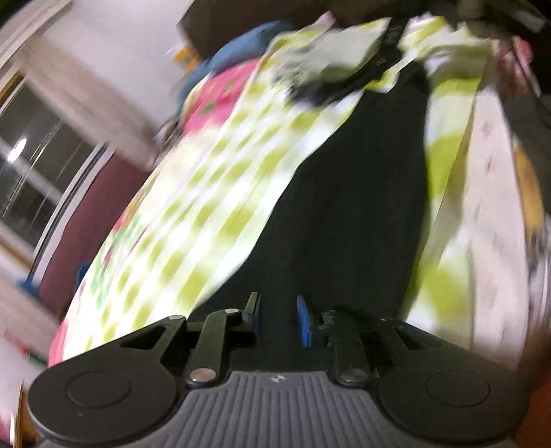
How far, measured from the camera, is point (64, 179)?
174.1 cm

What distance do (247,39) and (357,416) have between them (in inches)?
37.94

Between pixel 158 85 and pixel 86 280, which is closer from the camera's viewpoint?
pixel 86 280

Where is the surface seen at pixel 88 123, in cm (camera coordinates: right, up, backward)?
(-158.7, 97.6, -155.9)

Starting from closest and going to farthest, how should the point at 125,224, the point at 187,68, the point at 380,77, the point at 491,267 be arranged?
the point at 491,267 < the point at 380,77 < the point at 125,224 < the point at 187,68

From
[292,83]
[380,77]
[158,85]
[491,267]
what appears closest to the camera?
[491,267]

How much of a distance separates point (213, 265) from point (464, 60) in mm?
401

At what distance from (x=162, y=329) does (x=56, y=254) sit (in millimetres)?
2440

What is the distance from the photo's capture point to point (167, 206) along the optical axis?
65.3cm

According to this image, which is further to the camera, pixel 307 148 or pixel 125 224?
pixel 125 224

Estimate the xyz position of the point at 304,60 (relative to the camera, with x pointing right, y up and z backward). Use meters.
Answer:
(0.046, 0.316, -0.372)

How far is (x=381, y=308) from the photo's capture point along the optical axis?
0.485 ft

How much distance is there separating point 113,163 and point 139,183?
0.31 m

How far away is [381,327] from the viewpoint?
0.279 ft

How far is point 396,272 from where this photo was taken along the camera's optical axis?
0.15 m

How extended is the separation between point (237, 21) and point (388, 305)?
1.28 metres

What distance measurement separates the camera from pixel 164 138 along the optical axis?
194.6 cm

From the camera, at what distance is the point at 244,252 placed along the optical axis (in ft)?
1.02

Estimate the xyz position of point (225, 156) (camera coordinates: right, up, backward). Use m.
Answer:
(-0.125, 0.201, -0.587)

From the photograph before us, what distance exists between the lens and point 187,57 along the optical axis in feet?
4.37

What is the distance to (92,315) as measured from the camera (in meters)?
0.62

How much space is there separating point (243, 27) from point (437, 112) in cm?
113.1

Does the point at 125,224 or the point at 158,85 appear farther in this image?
the point at 158,85
